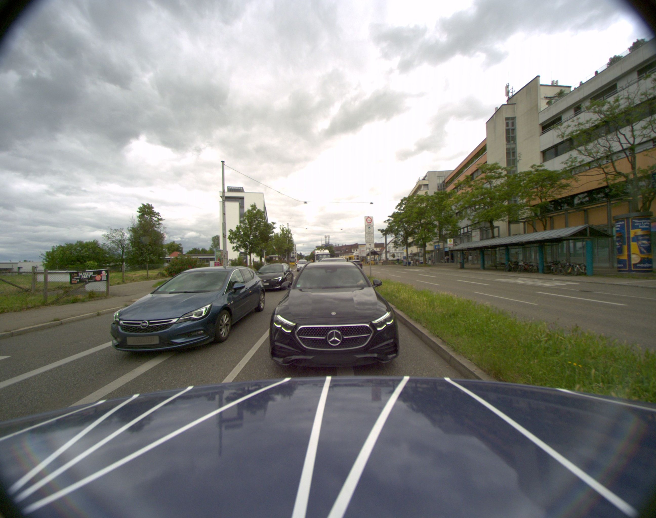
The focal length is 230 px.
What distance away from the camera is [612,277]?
51.7 feet

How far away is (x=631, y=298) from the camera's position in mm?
10063

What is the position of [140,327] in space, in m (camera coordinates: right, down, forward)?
(-2.97, 1.04, 3.61)

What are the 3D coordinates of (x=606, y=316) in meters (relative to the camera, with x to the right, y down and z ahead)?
(8.10, 1.61, 6.74)

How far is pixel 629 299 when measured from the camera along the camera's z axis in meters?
9.83

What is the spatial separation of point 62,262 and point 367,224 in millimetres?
48447

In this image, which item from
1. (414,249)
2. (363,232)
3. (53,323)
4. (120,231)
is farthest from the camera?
(414,249)

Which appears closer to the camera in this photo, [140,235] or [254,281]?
[254,281]

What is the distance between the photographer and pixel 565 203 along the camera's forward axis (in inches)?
1238

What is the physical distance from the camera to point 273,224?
30047 millimetres

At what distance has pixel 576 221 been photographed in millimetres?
25430

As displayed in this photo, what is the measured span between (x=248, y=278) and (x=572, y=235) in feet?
82.6

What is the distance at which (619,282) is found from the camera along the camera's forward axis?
13886 millimetres

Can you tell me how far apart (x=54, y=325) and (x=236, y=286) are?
207 inches

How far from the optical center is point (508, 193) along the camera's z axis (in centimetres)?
2693

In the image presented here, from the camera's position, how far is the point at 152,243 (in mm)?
47009

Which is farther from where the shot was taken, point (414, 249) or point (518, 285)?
point (414, 249)

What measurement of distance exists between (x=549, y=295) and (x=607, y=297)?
87.5 inches

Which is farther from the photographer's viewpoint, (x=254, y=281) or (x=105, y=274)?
(x=105, y=274)

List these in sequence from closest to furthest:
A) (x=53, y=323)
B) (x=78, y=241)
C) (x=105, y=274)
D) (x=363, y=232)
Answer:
(x=53, y=323), (x=105, y=274), (x=363, y=232), (x=78, y=241)

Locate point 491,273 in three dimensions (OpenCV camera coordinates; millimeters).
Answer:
(15924, 1159, 22641)

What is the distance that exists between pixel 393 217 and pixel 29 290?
43.5 meters

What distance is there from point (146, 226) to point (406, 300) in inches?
2228
